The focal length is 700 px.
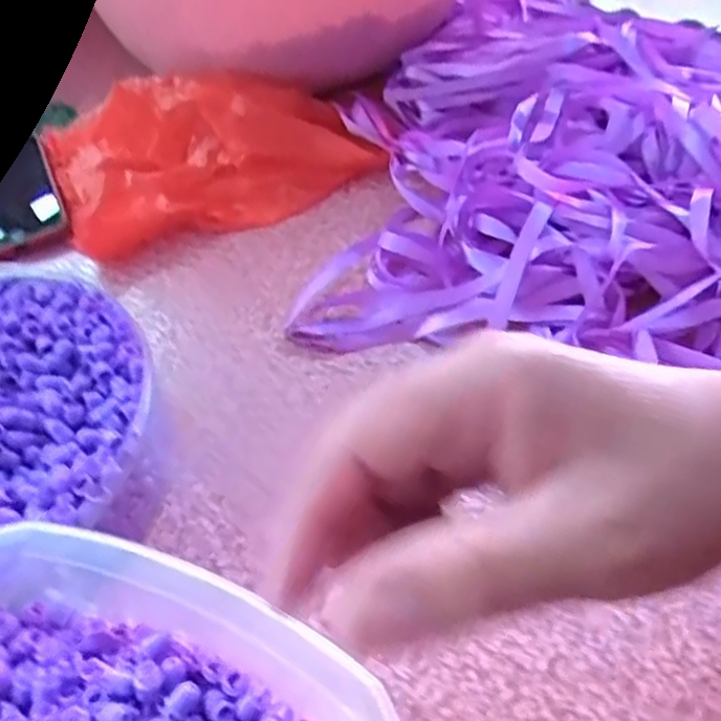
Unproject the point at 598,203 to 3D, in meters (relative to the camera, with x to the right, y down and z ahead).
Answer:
(0.136, -0.089, 0.397)

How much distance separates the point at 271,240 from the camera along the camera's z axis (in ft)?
1.517

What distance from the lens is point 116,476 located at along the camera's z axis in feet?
0.973

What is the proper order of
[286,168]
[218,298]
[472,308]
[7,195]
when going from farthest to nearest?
[7,195] → [286,168] → [218,298] → [472,308]

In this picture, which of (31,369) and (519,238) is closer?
(31,369)

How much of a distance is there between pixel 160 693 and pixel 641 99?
441 mm

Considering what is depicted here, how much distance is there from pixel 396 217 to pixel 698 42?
0.904 ft

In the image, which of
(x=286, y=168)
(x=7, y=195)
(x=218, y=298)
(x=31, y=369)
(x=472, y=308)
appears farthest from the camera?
(x=7, y=195)

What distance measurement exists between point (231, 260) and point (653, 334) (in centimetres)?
25.9

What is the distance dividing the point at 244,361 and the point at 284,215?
13.4 centimetres

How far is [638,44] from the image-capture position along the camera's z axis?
51.5 centimetres

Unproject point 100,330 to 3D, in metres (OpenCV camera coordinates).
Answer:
(-0.128, -0.015, 0.343)

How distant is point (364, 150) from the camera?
50.2cm

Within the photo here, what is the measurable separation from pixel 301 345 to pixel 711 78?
34.8cm

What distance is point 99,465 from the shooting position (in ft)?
0.973

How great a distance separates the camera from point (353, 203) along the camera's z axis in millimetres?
484

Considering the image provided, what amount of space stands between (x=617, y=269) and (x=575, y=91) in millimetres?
176

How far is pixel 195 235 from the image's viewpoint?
47.3 cm

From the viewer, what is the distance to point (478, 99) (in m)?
0.517

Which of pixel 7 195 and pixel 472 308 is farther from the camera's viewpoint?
pixel 7 195

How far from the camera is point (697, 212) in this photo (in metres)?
0.375

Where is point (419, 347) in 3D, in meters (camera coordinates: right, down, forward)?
(0.033, -0.007, 0.393)
